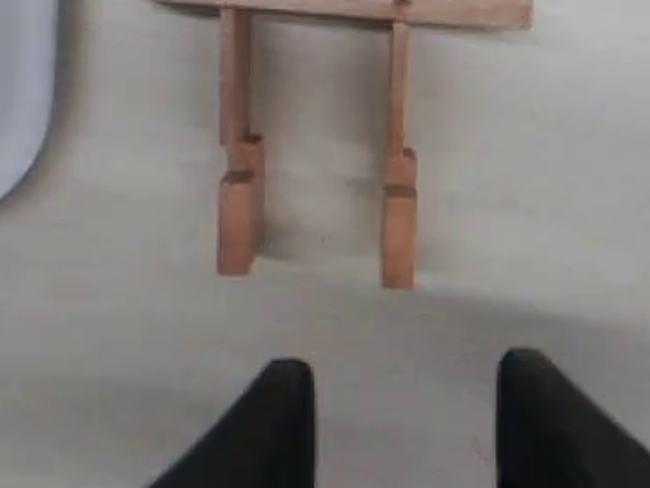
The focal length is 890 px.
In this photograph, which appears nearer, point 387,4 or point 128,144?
point 387,4

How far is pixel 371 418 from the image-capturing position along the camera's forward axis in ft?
0.662

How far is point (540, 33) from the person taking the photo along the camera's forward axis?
0.179m

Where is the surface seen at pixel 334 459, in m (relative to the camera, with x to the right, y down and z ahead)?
(0.002, 0.049, 0.205)

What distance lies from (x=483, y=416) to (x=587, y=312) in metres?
0.033

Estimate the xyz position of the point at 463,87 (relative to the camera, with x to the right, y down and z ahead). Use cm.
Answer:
(2.9, -3.2, 18.2)

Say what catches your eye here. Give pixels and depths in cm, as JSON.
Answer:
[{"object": "wooden lattice puzzle", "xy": [322, 0], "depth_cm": 16.3}]

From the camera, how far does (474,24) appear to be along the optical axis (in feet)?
0.525

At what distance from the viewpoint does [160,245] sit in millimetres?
194

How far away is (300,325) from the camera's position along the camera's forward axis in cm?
19.7

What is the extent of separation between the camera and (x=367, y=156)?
187mm

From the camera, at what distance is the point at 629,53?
17.9 centimetres

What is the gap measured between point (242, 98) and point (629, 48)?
79 mm

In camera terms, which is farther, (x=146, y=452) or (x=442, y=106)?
(x=146, y=452)

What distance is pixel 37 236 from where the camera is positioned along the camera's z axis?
19.5 cm

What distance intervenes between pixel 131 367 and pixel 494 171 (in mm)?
90

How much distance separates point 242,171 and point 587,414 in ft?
0.316
